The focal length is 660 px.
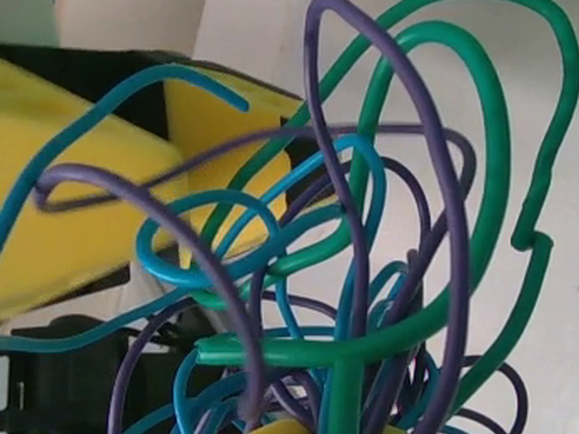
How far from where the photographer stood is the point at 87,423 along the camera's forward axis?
1.363 ft

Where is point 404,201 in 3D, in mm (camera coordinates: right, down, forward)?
(59, -8, 334)

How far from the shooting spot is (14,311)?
4.30 inches

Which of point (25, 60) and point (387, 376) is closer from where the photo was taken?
point (387, 376)

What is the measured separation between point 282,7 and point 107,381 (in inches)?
11.54

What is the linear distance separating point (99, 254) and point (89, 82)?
0.257 feet

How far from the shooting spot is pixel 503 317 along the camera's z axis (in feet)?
0.876

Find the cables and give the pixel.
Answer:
(354, 254)

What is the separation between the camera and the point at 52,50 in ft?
0.553

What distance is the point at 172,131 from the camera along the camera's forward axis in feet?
0.591

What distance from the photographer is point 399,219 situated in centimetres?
33.7

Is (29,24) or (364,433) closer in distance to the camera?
(364,433)

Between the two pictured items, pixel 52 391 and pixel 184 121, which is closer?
pixel 184 121

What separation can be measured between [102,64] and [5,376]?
303 millimetres

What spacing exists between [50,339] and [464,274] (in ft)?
1.339

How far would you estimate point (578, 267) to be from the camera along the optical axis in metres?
0.237

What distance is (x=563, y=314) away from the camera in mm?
241

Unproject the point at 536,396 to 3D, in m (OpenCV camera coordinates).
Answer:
(0.096, 0.070, 0.247)
